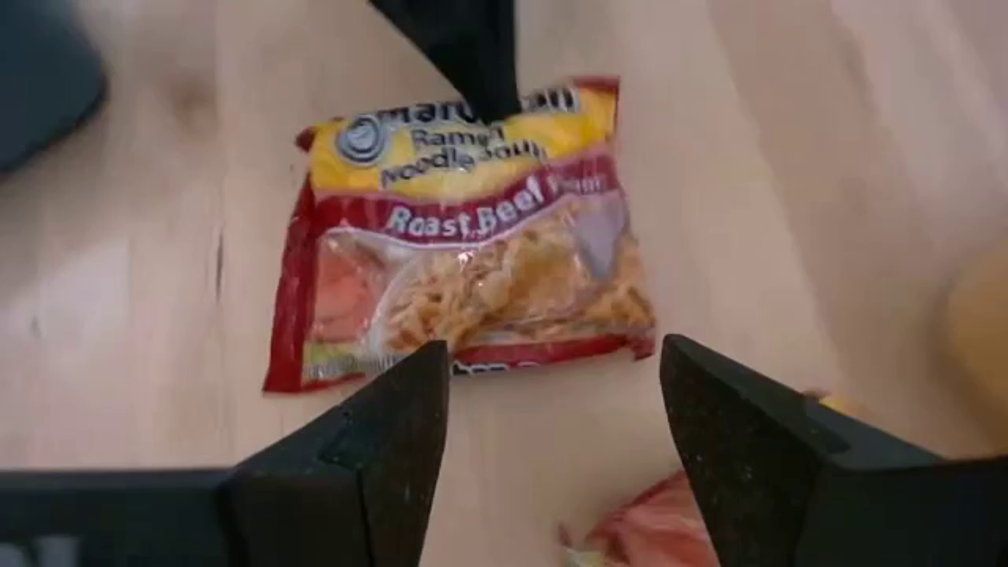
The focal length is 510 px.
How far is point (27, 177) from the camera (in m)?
0.25
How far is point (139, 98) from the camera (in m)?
0.26
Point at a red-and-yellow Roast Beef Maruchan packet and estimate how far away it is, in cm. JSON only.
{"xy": [465, 237], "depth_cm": 20.2}
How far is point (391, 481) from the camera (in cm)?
6.9
